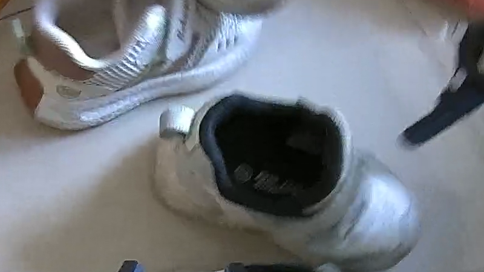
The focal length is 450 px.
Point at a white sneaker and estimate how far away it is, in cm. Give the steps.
Position in the image: (281, 170)
Edges: (267, 233), (317, 107)
Span in the image = √((317 - 267)² + (233 - 107)²) = 136 px
Physical span ≈ 6.6 cm
Depth = focal length · physical span / span in the image = 450 · 6.6 / 136 = 21.8 cm
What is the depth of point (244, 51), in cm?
28.7
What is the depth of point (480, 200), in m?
0.302
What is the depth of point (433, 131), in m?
0.230
